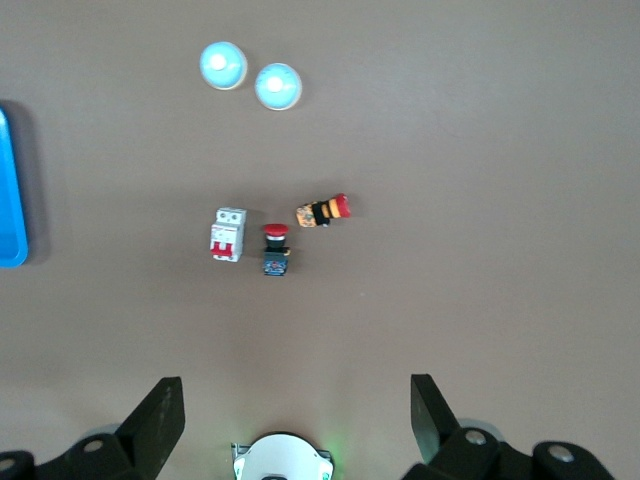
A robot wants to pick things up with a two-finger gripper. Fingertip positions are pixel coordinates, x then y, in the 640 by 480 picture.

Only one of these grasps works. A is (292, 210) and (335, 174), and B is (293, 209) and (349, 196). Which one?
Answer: B

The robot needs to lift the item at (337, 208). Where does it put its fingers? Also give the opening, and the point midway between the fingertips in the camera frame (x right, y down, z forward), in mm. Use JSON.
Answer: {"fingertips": [[318, 194], [330, 228]], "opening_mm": 58, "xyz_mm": [3, -47, 602]}

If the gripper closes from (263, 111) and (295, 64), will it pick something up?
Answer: Yes

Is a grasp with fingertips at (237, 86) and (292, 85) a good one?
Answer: No

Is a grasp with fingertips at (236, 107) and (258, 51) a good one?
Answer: No

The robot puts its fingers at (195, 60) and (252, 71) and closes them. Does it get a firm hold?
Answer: Yes

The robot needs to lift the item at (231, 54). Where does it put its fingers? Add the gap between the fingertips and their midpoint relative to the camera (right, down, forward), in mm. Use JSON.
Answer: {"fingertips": [[212, 93], [237, 39]], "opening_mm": 80, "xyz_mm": [-135, -242, 532]}

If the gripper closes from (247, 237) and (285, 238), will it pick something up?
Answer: No

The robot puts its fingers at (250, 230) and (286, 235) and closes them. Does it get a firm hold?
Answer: No

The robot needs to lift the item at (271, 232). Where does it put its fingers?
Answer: [[260, 247], [296, 248]]

